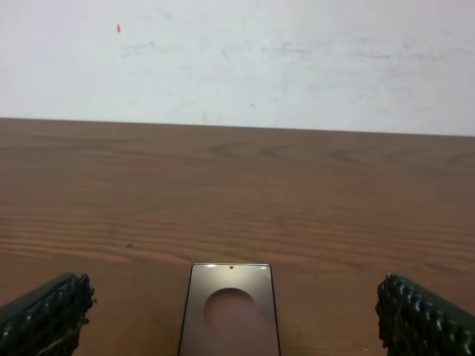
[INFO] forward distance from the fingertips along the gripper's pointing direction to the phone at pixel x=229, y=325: 11.3 cm
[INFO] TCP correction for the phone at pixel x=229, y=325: 0.4 cm left; 15.4 cm down
